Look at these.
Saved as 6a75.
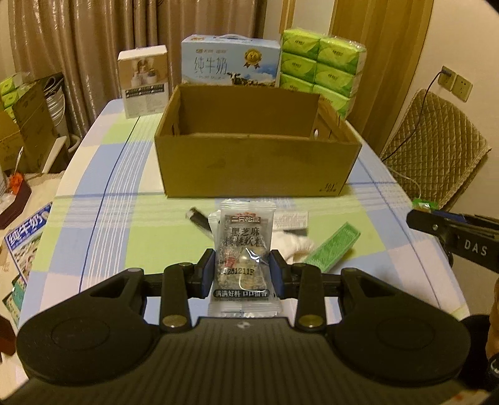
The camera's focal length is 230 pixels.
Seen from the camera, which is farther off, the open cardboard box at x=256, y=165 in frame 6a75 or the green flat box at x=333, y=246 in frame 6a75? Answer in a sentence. The open cardboard box, it's more distant.
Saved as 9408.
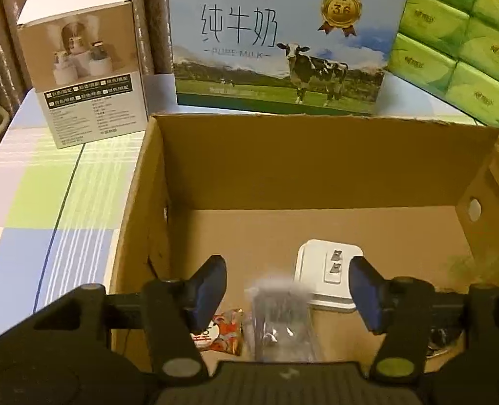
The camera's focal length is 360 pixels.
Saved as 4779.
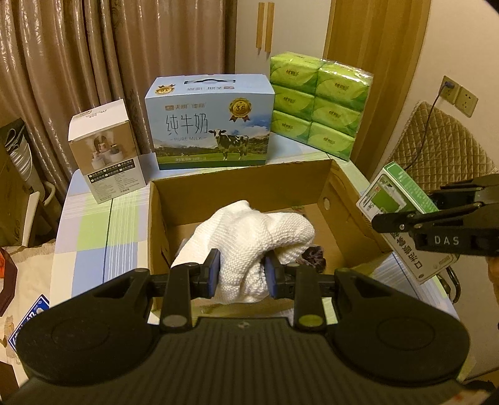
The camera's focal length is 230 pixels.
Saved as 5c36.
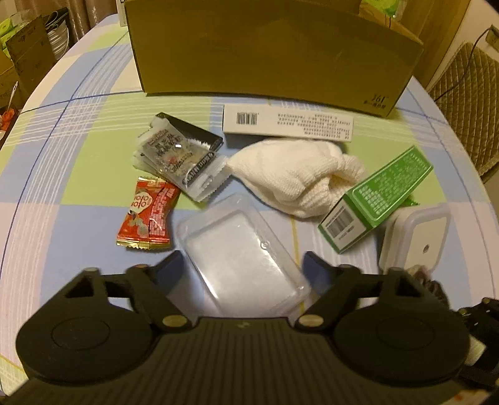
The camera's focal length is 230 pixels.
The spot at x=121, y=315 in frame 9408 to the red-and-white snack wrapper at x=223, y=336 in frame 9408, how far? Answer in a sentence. I'd say 21.2 cm.
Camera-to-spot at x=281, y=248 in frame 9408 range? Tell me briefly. Maybe 36.1 cm.
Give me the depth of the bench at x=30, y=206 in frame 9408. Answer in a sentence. The camera is 38.1 cm from the bench at x=30, y=206 in frame 9408.
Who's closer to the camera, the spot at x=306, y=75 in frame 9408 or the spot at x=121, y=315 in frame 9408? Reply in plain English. The spot at x=121, y=315 in frame 9408, by the look of it.
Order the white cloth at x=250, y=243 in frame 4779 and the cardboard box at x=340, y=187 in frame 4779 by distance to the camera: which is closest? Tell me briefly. The white cloth, I think.
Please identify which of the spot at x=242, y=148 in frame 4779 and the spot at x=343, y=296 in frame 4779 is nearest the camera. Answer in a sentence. That's the spot at x=343, y=296 in frame 4779.
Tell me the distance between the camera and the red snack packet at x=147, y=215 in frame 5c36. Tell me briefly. Looks like 16.0 cm.
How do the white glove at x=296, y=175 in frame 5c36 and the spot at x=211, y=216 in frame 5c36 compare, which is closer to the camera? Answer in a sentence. I'd say the white glove at x=296, y=175 in frame 5c36.
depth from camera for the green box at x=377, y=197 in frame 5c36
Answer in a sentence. Its depth is about 13.9 cm.
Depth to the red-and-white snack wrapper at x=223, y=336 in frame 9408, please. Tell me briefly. Depth: 29.1 cm.
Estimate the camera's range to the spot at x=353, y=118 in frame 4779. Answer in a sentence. That's 52.4 cm.
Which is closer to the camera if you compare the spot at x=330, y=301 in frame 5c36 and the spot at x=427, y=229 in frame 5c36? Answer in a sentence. The spot at x=330, y=301 in frame 5c36 is in front.
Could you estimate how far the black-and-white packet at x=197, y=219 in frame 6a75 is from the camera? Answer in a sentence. That's 37.4 cm.
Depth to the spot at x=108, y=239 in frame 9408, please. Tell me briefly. Close to 36.4 cm.
